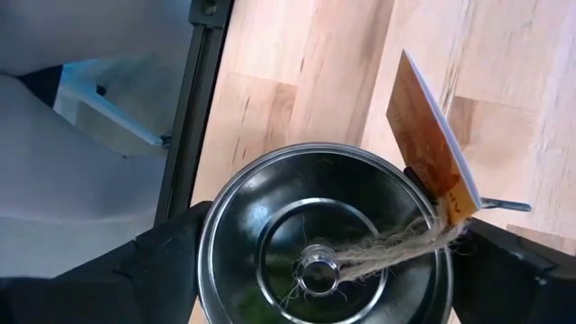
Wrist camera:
I need the actual distance from the silvery holder at (326, 249) to the surface at (292, 274), not the on-screen one. Use m.
0.014 meters

The silvery holder at (326, 249) — depth?
a. 0.087 meters b. 0.055 meters
a. 0.087 meters

Camera-to-twine-tied tag at (430, 150) range?
a. 0.080 meters b. 0.148 meters
a. 0.080 meters

Looking at this photo, what's the depth of the surface at (409, 264)?
a. 0.117 meters b. 0.083 meters
b. 0.083 meters

How far off is the surface at (206, 146) from whoever took this picture?
a. 0.261 meters b. 0.370 meters c. 0.525 meters d. 0.184 meters
d. 0.184 meters

How far would I have to move to get from the twine-tied tag at (430, 150) to the surface at (271, 165) in a straight line?
a. 0.070 meters b. 0.046 meters c. 0.030 meters
b. 0.046 meters

Depth reading at the surface at (292, 274)?
a. 0.090 meters b. 0.045 meters
a. 0.090 meters

How far from the camera would you say the surface at (315, 164) is?
a. 0.089 meters b. 0.062 meters
a. 0.089 meters

